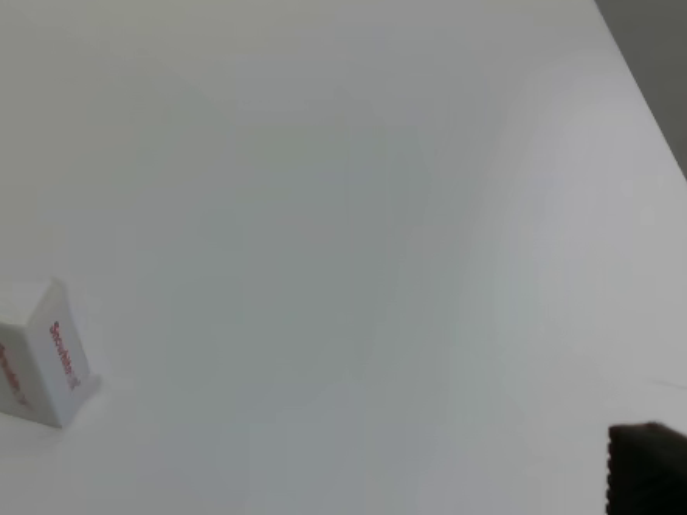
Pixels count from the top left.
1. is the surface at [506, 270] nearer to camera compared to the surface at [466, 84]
Yep
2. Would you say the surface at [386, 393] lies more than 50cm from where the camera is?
Nope
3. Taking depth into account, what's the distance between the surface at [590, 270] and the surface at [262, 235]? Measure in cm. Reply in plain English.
The distance is about 15.3cm.
